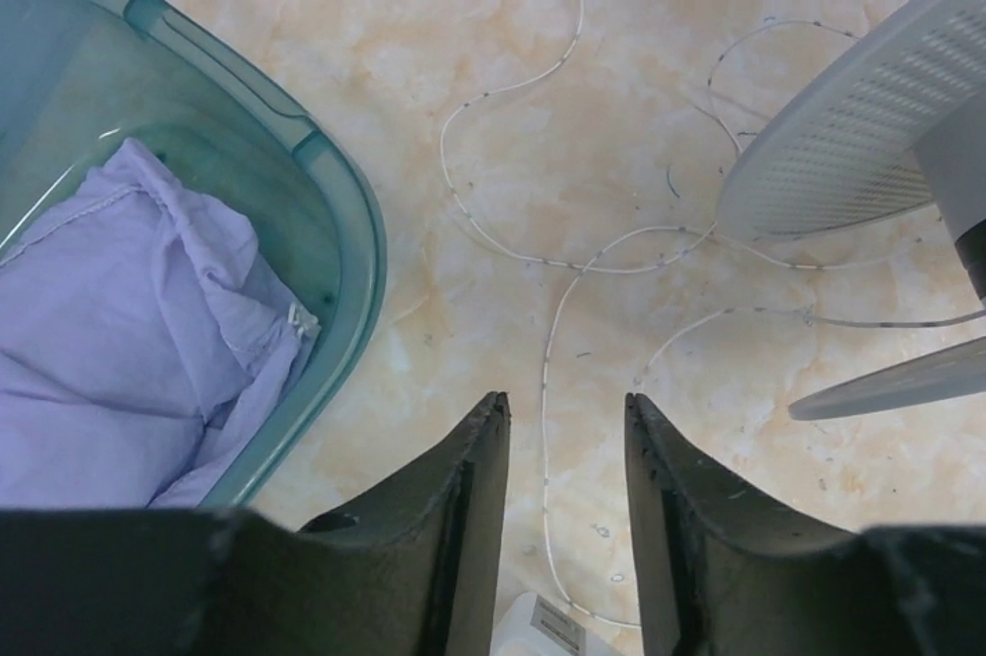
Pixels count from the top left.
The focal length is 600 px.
(1) quick depth q: does the white perforated spool at (827, 176) need to go farther from the cam or closer to the cam to get to the teal tub at (97, 72)? Return JSON.
Solution: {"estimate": "farther"}
(2) In the photo, does the lilac cloth at (143, 331) sit to the right or to the left of the fingertips? Return JSON.
Solution: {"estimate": "left"}
(3) The teal tub at (97, 72) stays put; if you carried the white perforated spool at (827, 176) there, would you move it right or left across the image? Return JSON.
Solution: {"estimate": "left"}
